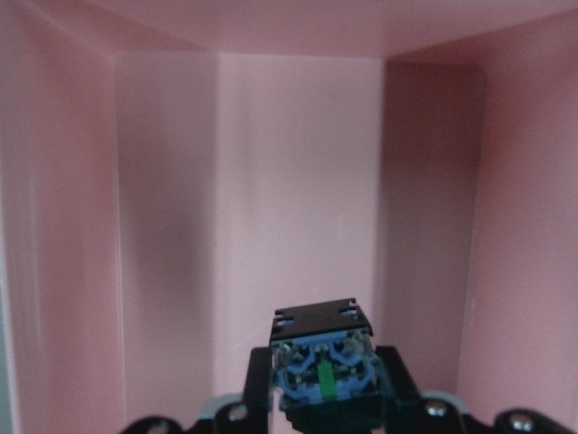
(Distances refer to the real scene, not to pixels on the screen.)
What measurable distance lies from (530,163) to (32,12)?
0.24 metres

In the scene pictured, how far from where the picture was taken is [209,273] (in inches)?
10.28

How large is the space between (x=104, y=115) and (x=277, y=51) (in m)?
0.10

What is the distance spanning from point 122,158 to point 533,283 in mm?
234

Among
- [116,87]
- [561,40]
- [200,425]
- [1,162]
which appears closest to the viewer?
[200,425]

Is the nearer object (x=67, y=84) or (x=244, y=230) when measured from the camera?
(x=67, y=84)

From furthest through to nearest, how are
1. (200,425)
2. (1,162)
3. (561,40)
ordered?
1. (561,40)
2. (1,162)
3. (200,425)

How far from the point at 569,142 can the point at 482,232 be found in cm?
7.7

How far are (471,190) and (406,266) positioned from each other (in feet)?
0.20

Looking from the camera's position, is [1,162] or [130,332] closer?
[1,162]

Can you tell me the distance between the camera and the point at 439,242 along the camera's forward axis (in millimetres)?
263

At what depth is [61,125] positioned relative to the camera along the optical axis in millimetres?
202

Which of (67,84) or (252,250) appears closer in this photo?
(67,84)

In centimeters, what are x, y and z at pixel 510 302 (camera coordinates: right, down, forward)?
(12.2, 4.7, 23.7)

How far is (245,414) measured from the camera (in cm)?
11.1

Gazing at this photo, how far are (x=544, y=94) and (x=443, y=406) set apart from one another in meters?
0.17

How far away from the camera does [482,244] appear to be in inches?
10.26

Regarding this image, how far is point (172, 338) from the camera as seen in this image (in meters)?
0.27

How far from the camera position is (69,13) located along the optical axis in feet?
0.62

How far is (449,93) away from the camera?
0.25m

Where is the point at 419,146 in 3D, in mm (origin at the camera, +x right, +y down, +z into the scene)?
(77, -42, 256)

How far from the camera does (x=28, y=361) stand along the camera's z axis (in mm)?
183

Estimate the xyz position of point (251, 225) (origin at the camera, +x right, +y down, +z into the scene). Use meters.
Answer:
(-0.022, 0.005, 0.259)
